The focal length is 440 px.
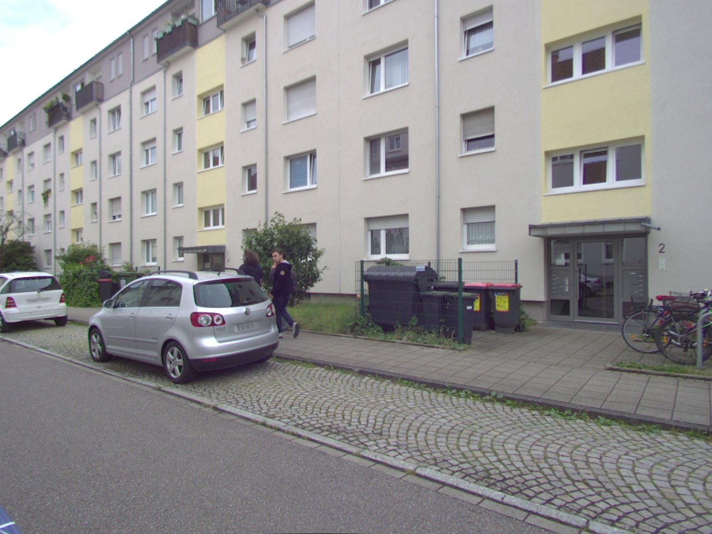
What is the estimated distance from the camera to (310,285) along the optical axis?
45.1ft

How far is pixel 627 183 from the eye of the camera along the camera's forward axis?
36.4 ft

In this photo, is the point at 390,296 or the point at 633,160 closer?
the point at 390,296

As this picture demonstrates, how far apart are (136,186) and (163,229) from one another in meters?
3.94

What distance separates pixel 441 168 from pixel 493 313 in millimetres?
5044

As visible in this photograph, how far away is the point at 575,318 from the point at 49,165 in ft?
124

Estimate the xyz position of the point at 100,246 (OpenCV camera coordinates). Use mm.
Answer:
(-16567, -1303, 27584)

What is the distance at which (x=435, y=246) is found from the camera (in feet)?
44.8

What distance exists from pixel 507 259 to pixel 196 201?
1503 cm

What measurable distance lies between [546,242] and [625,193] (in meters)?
2.00

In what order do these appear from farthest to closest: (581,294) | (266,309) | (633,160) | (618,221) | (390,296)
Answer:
(633,160)
(581,294)
(618,221)
(390,296)
(266,309)

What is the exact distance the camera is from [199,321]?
5989 mm

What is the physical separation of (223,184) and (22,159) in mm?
29285

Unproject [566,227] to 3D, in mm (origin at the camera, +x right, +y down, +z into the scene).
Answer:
(4838, -883, 10660)

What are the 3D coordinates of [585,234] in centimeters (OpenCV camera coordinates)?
(574, -79, 1164)

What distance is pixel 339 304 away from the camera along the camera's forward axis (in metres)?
13.6

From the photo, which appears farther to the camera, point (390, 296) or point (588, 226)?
point (588, 226)

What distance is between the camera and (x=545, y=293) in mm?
11899

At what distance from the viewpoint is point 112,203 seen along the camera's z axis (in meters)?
27.1

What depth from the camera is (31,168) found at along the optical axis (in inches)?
1441

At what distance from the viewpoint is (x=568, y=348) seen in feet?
26.6

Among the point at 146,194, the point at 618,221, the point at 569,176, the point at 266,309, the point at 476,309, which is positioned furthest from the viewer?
the point at 146,194
